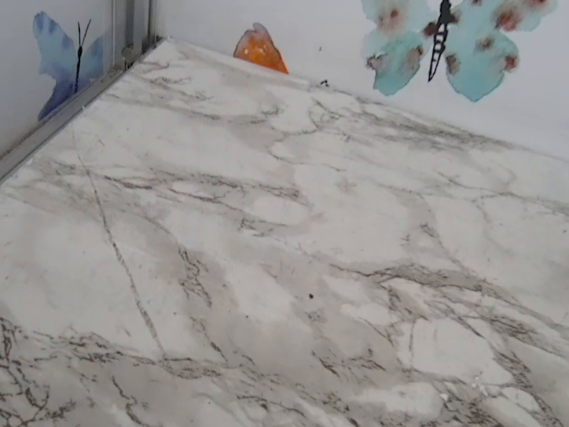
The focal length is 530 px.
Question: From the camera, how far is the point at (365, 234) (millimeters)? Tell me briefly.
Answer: Looks like 341 mm.

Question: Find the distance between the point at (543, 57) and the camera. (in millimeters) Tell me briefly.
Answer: It's roughly 472 mm from the lens.

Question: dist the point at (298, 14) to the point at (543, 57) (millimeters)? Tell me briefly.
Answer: ~204 mm

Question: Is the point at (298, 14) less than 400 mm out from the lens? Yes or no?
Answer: no

